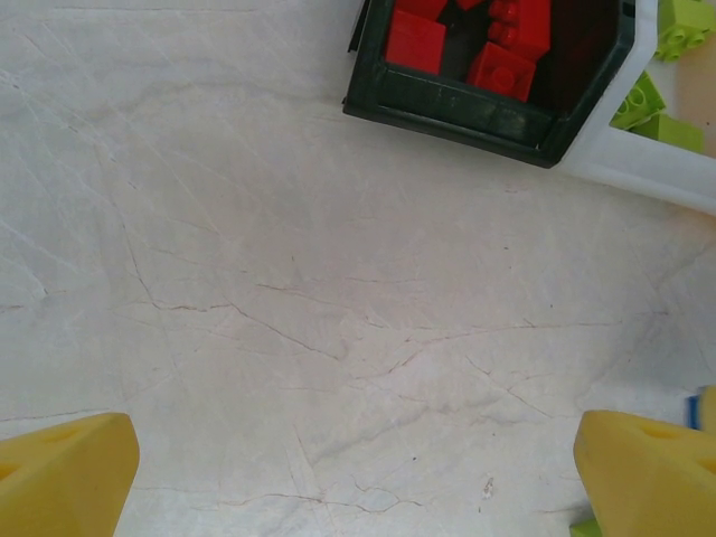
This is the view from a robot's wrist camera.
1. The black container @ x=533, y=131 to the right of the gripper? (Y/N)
Y
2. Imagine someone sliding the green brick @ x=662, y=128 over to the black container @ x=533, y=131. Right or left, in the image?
left
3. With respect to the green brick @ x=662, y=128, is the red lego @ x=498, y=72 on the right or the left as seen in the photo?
left
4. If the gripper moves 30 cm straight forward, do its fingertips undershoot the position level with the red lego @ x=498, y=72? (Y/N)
N
